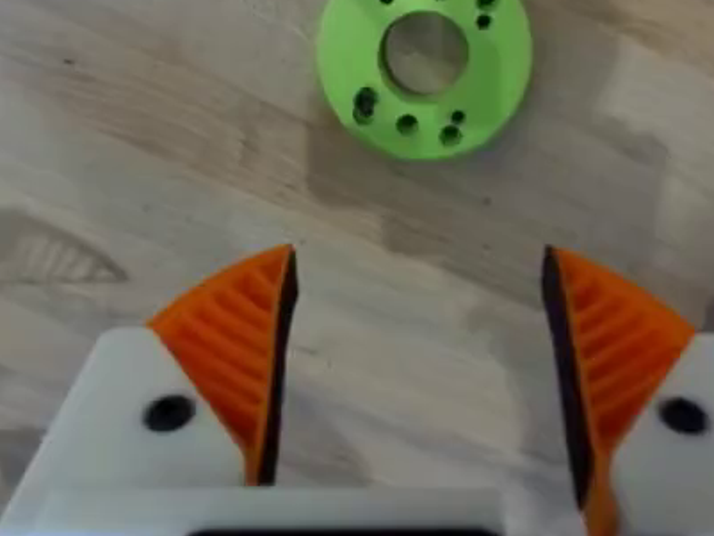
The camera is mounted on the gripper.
Q1. Work out how far the spot at column 29, row 100 is from the spot at column 228, row 120. I need it in centimetres.
A1. 9.1 centimetres.

Q2. Calculate the distance from the spot at column 465, row 77 to the spot at column 469, row 458. I need it in centimetres.
A2. 22.7 centimetres.

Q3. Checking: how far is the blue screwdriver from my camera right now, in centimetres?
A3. No blue screwdriver in this image.

